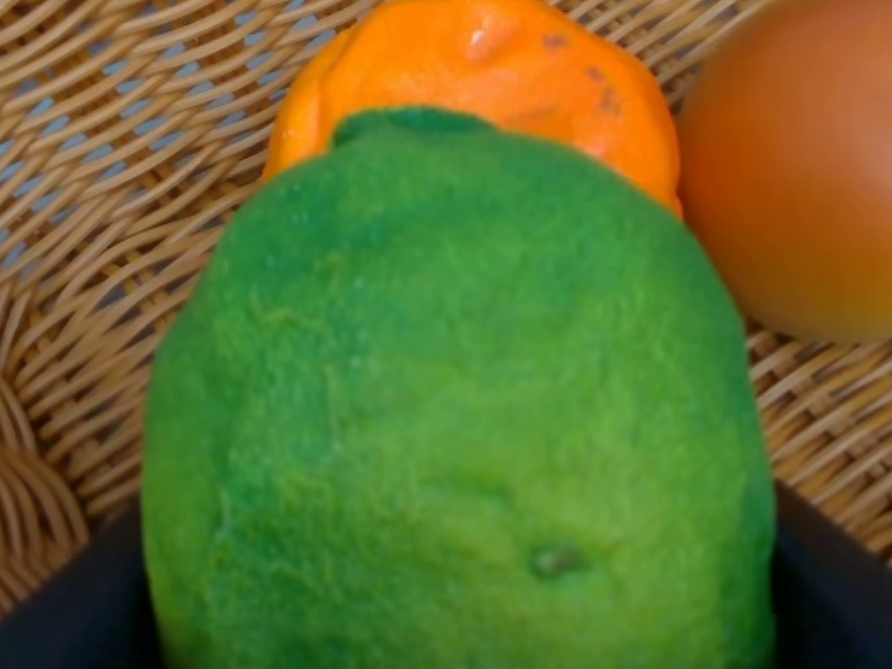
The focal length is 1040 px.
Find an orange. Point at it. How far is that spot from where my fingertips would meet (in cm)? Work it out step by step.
Where the fingertips would meet: pixel (457, 515), depth ≈ 12.4 cm
Orange: pixel (499, 68), depth ≈ 18.1 cm
Ahead = object depth - fingertip depth = 18.1 - 12.4 = 5.7 cm
Right of the fingertips ≈ 0.9 cm
Down from the fingertips ≈ -6.3 cm
Straight-line distance = √(ahead² + right² + down²) = √(5.7² + 0.9² + (-6.3)²) = 8.5 cm
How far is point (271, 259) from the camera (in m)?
0.087
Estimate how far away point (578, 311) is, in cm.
8.3
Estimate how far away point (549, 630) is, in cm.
7.6
